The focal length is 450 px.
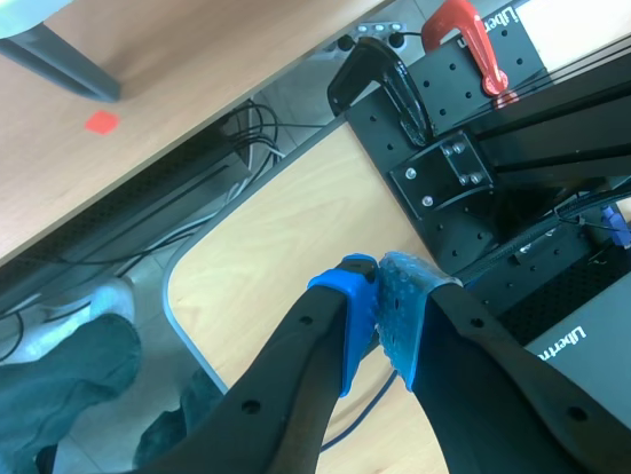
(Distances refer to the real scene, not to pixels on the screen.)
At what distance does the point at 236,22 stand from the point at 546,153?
11.68 inches

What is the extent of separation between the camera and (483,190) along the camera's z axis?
40.3 cm

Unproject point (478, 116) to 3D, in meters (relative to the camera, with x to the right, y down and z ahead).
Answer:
(0.126, -0.093, 0.346)

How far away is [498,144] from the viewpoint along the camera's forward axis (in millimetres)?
332

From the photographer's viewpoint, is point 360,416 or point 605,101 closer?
point 605,101

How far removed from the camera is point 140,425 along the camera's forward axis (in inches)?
45.48

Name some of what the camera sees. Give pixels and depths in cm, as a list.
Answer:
- red clamp (466, 34): 40.9 cm

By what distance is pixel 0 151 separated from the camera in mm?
418

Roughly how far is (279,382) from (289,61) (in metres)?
0.40

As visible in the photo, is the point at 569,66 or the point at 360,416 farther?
the point at 360,416

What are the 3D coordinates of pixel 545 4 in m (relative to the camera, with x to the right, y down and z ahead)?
(0.223, -0.226, 0.433)

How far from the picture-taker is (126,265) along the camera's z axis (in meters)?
1.12

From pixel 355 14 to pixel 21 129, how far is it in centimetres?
32.3

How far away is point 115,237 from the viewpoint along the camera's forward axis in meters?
0.63

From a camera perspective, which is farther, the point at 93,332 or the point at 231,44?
the point at 93,332

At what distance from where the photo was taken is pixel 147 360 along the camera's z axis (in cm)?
114.1

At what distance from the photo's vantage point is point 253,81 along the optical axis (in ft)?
1.41

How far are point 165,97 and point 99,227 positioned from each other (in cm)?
23.7
